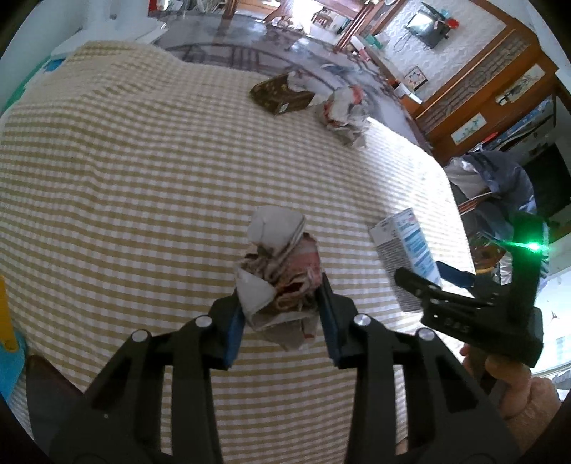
1. What's the z-distance of the spot at pixel (278,125) from the camera in mm?
~243 mm
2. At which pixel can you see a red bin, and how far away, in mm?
not found
3. Give a pixel on a crumpled paper wad, and its distance along the optical axis in mm.
(282,264), 101 mm
4. Tell me if the carton is beyond 100 mm from the camera. Answer yes or no.
yes
